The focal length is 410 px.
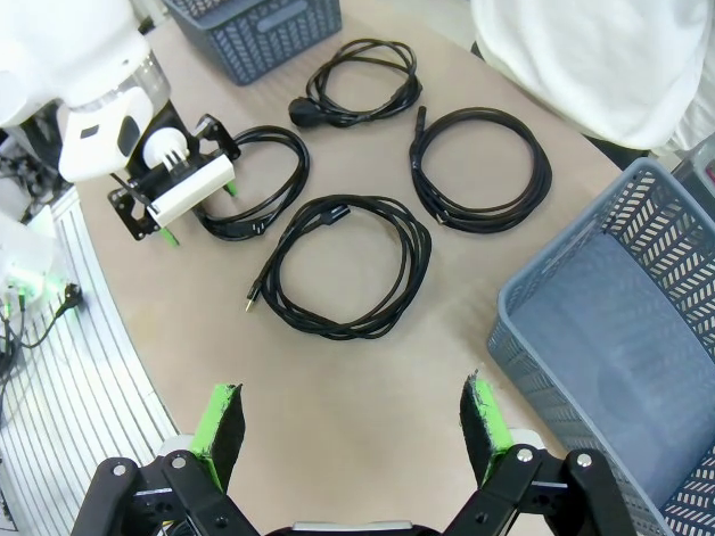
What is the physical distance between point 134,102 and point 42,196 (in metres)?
2.221

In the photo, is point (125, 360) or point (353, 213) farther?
point (125, 360)

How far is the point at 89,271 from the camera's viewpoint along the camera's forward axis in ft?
2.181

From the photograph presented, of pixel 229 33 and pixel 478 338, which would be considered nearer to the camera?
pixel 478 338

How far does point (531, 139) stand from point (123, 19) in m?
0.444

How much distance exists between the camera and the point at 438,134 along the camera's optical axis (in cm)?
48.5

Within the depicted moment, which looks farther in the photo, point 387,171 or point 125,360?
point 125,360

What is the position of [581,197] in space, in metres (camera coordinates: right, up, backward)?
(0.262, 0.084, -0.431)

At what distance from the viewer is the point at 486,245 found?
1.396 ft

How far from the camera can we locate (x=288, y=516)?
35.1 cm

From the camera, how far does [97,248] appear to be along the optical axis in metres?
0.501

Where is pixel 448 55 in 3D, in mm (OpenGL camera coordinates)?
(132, 311, -538)

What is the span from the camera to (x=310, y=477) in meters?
0.363

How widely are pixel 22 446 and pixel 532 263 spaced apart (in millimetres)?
893

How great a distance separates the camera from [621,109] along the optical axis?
408 mm

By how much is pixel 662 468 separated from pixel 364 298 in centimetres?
37.3

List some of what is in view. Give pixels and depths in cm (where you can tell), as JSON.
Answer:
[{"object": "braided USB cable", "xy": [346, 266]}, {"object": "grey basket", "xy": [630, 371], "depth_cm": 34.9}]

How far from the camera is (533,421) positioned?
1.158ft
